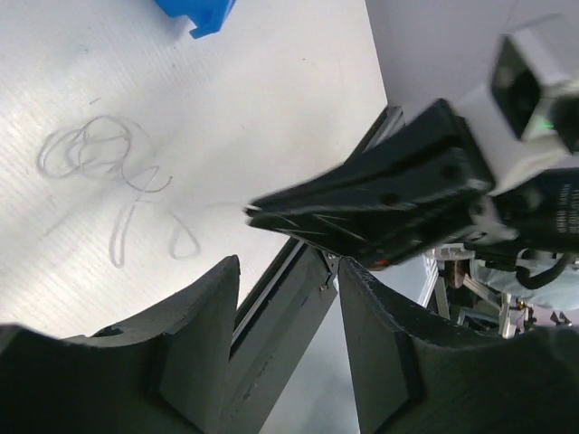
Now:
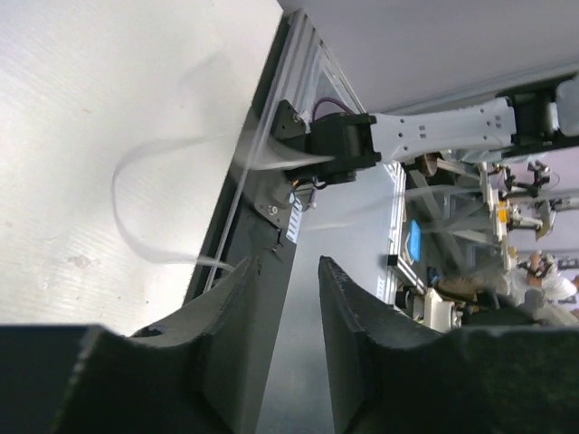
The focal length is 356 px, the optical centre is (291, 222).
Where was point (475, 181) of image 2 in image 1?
[495, 310]
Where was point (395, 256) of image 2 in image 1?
hidden
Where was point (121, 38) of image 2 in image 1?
[281, 86]
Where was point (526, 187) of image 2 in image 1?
hidden
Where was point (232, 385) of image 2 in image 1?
on the gripper
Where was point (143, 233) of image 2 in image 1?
[241, 230]
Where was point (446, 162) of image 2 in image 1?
[472, 281]
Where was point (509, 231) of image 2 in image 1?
hidden
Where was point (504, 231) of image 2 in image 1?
hidden
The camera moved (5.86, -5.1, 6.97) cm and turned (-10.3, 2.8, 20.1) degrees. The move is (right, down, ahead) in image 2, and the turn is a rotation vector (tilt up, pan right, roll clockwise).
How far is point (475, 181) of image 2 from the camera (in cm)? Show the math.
Match in image 1: (495, 310)
Lens distortion: small
Corrected for the turn = (495, 310) rotated by (10.3, -2.8, -20.1) degrees = (477, 175)
Disparity in y = 175 - 181 = -6 px, too small to triangulate
Depth by eye ≈ 327.9 cm
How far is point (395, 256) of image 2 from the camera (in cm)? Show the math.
Match in image 1: hidden, so can't triangulate
Depth by eye ≈ 87.3 cm
